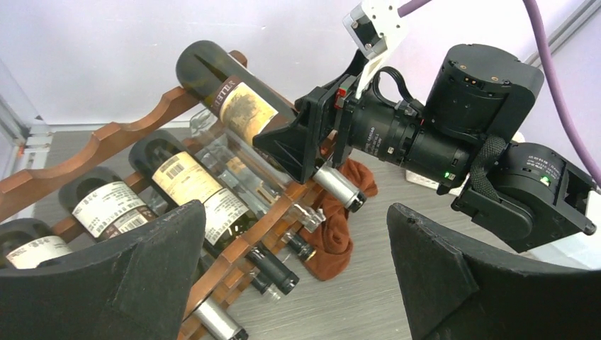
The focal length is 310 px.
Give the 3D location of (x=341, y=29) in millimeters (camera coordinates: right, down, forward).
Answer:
(80, -281, 601)

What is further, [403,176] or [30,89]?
[403,176]

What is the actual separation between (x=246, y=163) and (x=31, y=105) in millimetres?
455

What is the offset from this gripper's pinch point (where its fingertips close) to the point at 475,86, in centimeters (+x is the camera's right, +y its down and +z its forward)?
(12.4, -7.7, 6.1)

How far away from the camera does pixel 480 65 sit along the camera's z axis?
213 millimetres

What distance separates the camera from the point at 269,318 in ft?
1.689

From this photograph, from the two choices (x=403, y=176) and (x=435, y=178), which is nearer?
(x=435, y=178)

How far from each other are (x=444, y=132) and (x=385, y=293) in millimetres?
423

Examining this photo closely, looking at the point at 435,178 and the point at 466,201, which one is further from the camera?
the point at 435,178

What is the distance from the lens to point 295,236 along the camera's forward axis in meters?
0.558

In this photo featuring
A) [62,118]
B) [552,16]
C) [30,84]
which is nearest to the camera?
[30,84]

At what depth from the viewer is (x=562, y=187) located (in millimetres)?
234

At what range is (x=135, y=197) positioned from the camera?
386 mm

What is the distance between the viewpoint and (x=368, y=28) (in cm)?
23.9

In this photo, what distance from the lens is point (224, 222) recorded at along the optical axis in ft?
1.296

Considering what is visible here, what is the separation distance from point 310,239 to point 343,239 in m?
0.064

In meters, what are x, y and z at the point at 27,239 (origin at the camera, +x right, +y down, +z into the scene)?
(-0.296, 0.073, 0.328)

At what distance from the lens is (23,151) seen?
607mm

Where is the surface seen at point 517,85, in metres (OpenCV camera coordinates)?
(0.145, -0.058, 0.202)

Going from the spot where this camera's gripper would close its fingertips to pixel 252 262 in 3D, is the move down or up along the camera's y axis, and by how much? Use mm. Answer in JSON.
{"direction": "down", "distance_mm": 105}

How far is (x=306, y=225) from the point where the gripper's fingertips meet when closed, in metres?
0.322

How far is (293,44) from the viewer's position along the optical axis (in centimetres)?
60.9

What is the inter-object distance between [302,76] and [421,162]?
18.48 inches

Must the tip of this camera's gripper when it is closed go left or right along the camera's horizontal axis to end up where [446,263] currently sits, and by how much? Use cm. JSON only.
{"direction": "right", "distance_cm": 4.5}

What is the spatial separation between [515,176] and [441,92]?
9.0 centimetres

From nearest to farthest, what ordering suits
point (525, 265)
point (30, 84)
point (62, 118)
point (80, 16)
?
point (525, 265)
point (80, 16)
point (30, 84)
point (62, 118)

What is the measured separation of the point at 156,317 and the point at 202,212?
0.055 m
